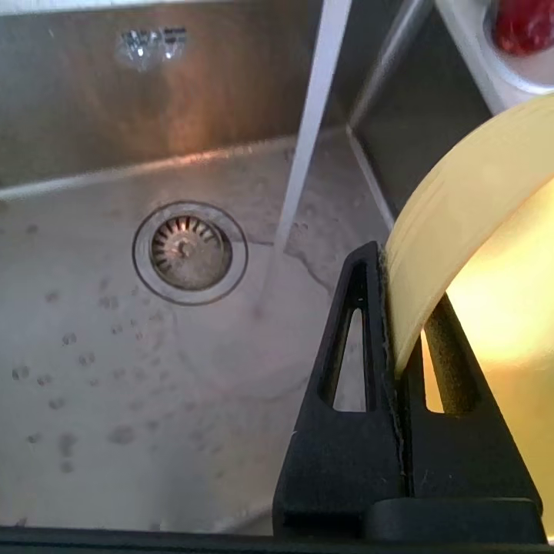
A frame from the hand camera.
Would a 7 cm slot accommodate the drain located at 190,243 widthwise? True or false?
False.

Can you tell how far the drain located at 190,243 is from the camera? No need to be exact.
Roughly 55 cm.

